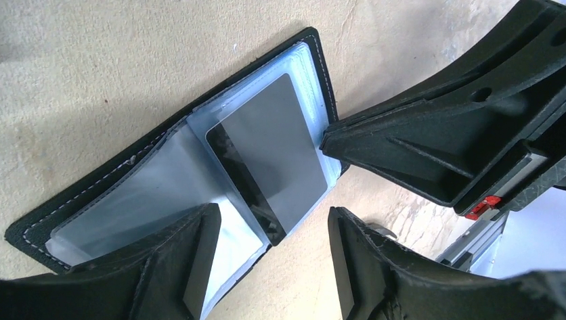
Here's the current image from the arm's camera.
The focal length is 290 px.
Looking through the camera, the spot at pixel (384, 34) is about 202 millimetres away.
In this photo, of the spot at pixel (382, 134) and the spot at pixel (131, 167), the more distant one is the spot at pixel (382, 134).
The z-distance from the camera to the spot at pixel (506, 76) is 126 millimetres.
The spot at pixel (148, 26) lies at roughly 114 millimetres from the camera.
